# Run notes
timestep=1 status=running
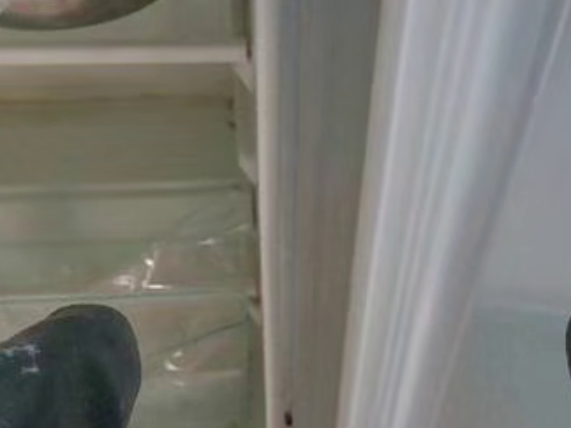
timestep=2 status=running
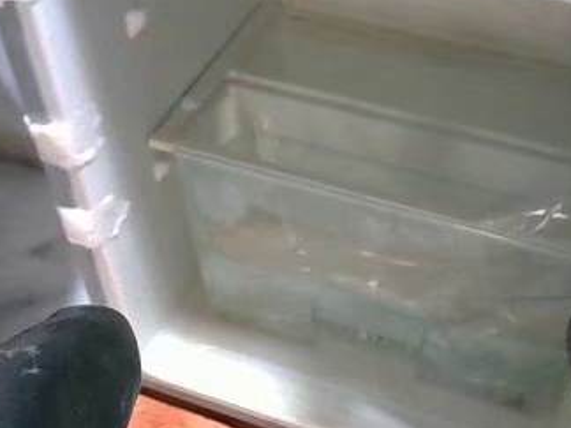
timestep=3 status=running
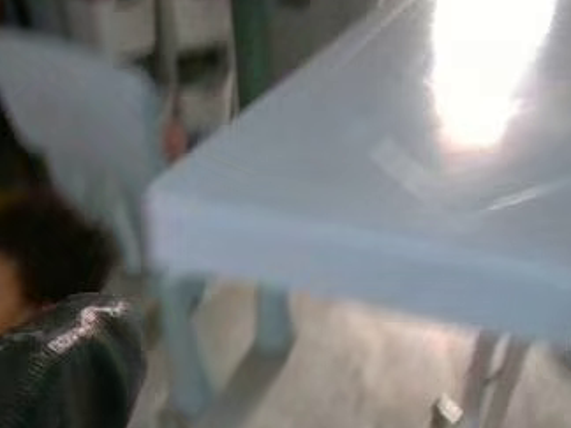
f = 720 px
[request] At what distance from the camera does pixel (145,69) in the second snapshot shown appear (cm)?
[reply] 56.7
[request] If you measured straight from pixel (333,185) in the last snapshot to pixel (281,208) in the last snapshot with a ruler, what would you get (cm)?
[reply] 3.9
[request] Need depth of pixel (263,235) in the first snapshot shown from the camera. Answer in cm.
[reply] 29.8
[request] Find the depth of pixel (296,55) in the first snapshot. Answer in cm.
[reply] 24.0
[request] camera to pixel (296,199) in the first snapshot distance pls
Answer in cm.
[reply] 28.4
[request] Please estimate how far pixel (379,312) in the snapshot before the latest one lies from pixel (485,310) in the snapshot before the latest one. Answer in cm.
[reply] 10.1
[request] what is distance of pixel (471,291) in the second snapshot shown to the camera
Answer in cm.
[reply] 56.6
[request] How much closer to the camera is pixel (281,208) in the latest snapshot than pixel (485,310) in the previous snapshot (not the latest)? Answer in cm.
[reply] 17.2
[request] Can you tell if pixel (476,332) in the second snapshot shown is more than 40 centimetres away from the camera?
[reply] yep
